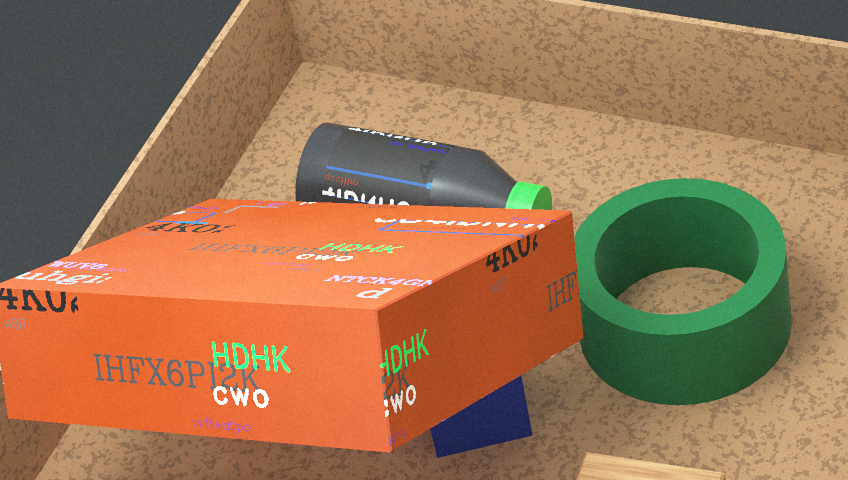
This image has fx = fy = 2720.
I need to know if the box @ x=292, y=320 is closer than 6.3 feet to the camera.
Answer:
Yep.
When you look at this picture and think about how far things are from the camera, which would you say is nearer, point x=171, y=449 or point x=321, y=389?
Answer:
Point x=321, y=389.
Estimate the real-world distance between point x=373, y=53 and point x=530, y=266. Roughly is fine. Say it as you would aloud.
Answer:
One foot.
